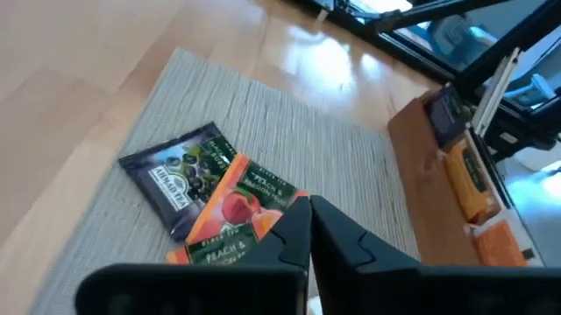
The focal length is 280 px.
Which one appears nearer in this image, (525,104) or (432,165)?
(432,165)

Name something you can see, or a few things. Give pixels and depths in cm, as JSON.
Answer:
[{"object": "orange peach sachet", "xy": [245, 189], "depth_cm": 20.5}]

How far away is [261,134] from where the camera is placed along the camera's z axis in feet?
0.83

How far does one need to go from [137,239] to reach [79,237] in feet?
0.09

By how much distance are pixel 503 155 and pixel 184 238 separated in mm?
722

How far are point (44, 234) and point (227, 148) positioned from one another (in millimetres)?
120

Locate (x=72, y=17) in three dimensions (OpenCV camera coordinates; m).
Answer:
(-0.172, -0.117, 0.230)

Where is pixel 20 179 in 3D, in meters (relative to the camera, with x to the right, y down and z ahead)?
(-0.142, 0.011, 0.152)

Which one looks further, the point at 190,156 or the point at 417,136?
the point at 417,136

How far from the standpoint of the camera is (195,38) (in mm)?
285

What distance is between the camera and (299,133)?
275 mm

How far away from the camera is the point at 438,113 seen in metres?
0.30

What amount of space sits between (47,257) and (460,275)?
6.99 inches

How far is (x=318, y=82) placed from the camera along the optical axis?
343 mm

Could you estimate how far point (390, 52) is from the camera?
0.49 metres

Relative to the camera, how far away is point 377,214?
262mm

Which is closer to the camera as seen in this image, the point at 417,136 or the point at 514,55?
the point at 417,136

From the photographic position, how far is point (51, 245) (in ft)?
0.47
